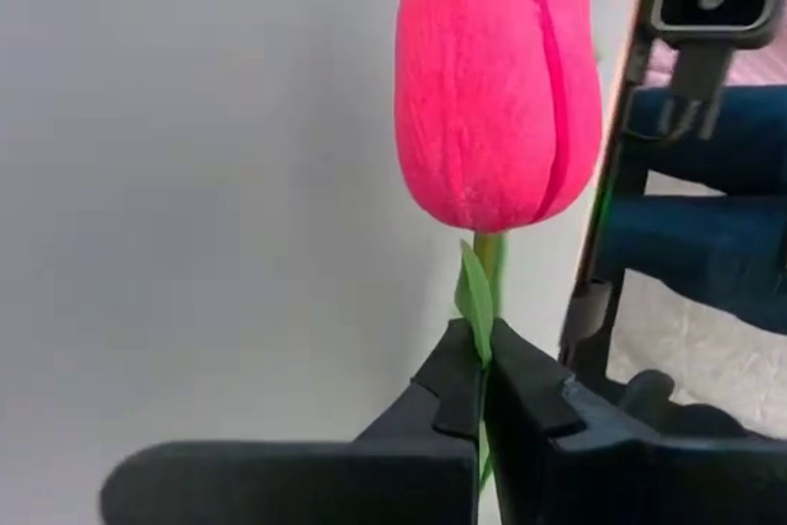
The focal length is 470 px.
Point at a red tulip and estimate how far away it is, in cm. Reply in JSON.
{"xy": [496, 73], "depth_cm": 8.2}
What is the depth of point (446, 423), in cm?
6.1
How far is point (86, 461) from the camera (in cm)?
9.8
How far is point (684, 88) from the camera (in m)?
0.20
